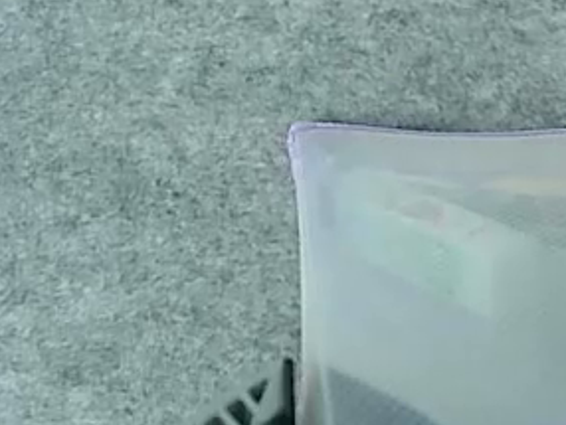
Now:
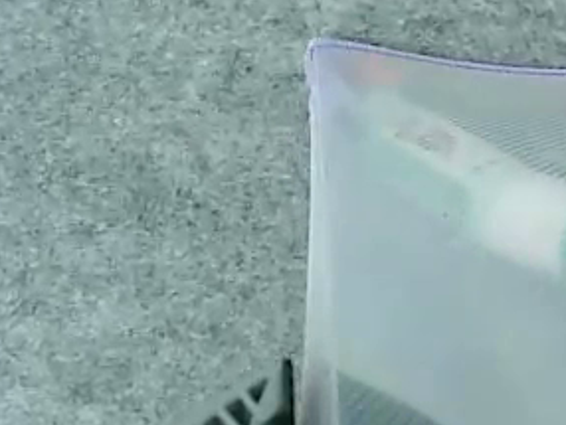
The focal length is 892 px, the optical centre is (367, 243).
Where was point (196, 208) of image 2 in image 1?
[175, 197]
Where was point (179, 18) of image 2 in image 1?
[154, 17]
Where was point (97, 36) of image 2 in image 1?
[77, 36]
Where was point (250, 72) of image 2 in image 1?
[223, 67]
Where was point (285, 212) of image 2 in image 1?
[261, 199]
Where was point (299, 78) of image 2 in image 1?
[270, 72]
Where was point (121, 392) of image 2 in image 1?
[108, 374]
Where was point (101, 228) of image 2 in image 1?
[85, 219]
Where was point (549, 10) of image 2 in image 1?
[506, 1]
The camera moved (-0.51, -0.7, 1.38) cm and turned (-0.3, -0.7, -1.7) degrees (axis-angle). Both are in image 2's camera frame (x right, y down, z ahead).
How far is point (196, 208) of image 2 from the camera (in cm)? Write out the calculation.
In image 1: (175, 197)
Lens distortion: small
Corrected for the turn = (175, 197) rotated by (0.3, 0.7, 1.7) degrees = (188, 187)
Shift in y = 187 - 208 = -21 px
Pixels from centre = 187 - 243 = -56 px
Depth = (focal length * move down - pixels from centre * move ahead) / shift = (892 * (-0.7) - (-56) * 1.38) / (-21) = (-624.4 - (-77.28)) / (-21) = -547.12 / (-21) = 26.1 cm
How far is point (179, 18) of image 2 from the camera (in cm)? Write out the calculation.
In image 1: (154, 17)
Lens distortion: small
Corrected for the turn = (154, 17) rotated by (0.3, 0.7, 1.7) degrees = (172, 7)
Shift in y = 7 - 18 = -11 px
Pixels from centre = 7 - 243 = -236 px
Depth = (focal length * move down - pixels from centre * move ahead) / shift = (892 * (-0.7) - (-236) * 1.38) / (-11) = (-624.4 - (-325.68)) / (-11) = -298.72 / (-11) = 27.2 cm
